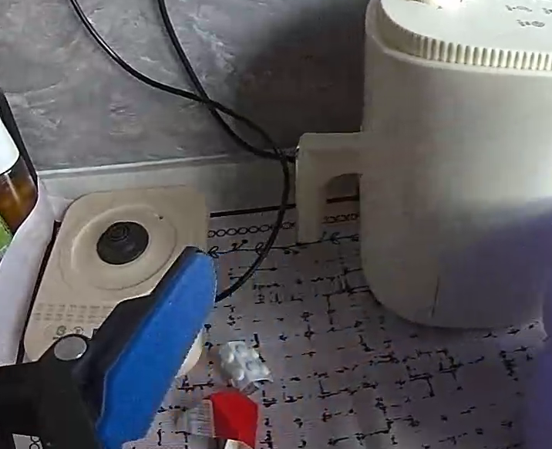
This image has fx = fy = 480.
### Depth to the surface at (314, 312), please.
42.5 centimetres

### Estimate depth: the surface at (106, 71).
44.6 centimetres

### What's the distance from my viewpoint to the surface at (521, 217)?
27.9 centimetres

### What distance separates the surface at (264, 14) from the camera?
41.3 centimetres

